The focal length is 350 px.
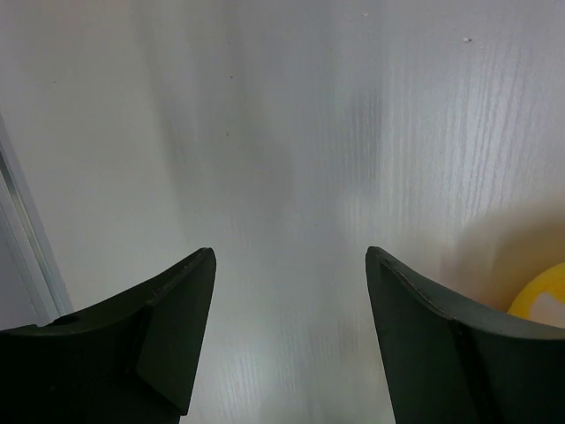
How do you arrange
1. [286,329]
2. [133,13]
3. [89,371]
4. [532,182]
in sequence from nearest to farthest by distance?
[89,371] → [133,13] → [532,182] → [286,329]

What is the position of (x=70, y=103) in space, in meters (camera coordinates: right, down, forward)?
(-0.125, -0.063, 0.197)

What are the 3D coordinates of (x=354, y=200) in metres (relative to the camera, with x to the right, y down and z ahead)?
(0.041, -0.007, 0.210)

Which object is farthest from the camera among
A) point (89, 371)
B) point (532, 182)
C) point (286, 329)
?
point (286, 329)

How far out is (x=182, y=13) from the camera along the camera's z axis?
0.578 feet

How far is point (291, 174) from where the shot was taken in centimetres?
20.6

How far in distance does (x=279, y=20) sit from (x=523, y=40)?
4.88 inches

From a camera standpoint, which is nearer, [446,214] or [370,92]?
[370,92]

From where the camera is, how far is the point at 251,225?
220 millimetres

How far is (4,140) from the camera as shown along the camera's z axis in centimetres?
20.8

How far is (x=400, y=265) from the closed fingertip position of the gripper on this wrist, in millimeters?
49

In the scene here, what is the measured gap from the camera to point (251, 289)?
0.781ft

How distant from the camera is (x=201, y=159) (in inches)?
8.07

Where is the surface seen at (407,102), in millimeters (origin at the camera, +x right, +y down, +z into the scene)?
(65, -60, 187)

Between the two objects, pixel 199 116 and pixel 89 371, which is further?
pixel 199 116

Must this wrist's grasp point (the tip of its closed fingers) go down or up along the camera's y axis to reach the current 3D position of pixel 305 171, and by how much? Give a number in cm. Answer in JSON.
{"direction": "up", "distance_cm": 4.3}

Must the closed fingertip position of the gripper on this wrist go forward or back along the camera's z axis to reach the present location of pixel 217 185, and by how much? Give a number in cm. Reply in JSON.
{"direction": "forward", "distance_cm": 6.1}

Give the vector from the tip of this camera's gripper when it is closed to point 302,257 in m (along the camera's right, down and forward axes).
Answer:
(0.009, 0.010, 0.077)

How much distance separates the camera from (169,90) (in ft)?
0.627

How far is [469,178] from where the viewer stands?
201 millimetres

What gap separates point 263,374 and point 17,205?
0.210 m

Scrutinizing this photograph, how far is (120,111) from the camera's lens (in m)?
0.197

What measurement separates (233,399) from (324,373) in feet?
0.263

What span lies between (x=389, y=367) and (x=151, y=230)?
170 mm

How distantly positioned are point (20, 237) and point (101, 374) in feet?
0.741

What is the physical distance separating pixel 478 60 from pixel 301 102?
94 mm
